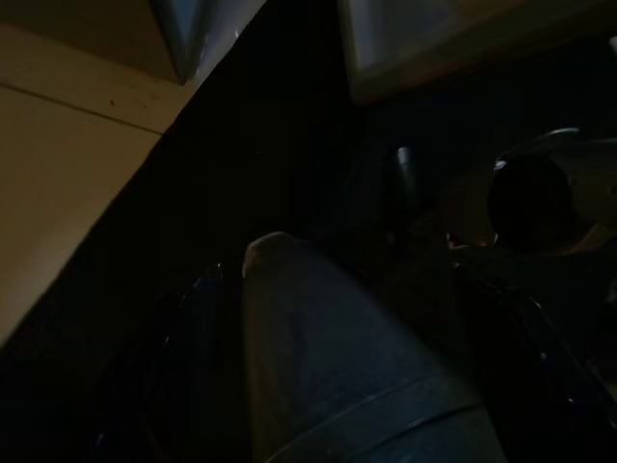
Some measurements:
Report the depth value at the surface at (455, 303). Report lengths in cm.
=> about 9.7 centimetres
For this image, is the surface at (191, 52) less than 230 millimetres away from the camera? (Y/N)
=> N
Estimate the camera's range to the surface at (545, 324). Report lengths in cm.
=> about 7.4 centimetres
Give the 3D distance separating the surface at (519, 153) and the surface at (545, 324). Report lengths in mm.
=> about 293 millimetres
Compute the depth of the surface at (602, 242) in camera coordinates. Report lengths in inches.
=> about 11.5 inches
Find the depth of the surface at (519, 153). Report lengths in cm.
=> about 32.2 centimetres
